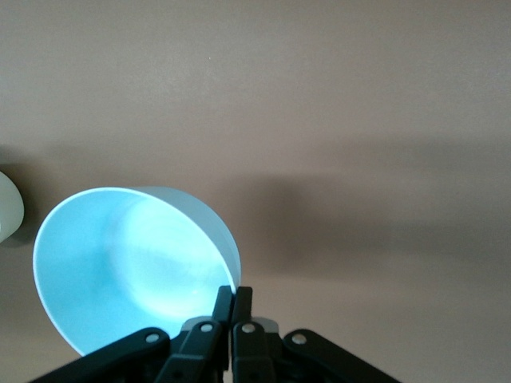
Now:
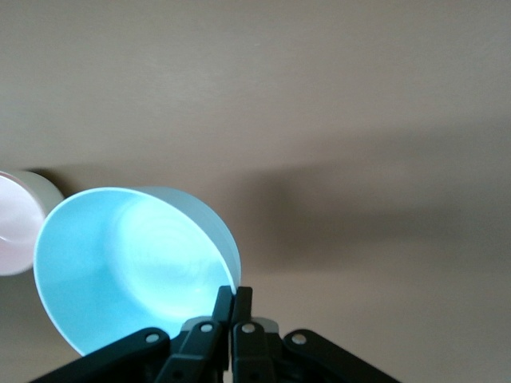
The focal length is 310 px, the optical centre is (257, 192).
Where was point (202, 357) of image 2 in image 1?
on the gripper
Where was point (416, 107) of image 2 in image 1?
[352, 136]
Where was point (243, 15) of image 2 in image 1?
[197, 29]
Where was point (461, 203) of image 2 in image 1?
[386, 231]
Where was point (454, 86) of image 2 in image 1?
[388, 121]
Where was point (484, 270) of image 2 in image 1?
[403, 295]
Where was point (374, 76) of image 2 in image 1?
[315, 103]
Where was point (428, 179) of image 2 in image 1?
[358, 205]
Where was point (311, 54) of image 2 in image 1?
[258, 75]
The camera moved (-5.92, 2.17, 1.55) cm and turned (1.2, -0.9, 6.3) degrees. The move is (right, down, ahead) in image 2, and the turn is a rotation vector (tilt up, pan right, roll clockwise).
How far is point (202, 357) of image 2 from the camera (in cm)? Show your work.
In image 1: it moves with the camera, so can't triangulate
Depth: about 9.6 cm
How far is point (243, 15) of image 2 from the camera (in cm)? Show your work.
In image 1: (197, 29)
Lens distortion: small
Corrected for the turn = (197, 29) rotated by (-1.2, 0.9, -6.3) degrees = (186, 45)
Shift in x = 186 - 243 = -57 px
Pixels from centre = 186 - 257 = -71 px
Depth = (focal length * move right - pixels from centre * move ahead) / shift = (310 * (-5.92) - (-71) * 1.55) / (-57) = (-1835.2 - (-110.05)) / (-57) = -1725.15 / (-57) = 30.3 cm
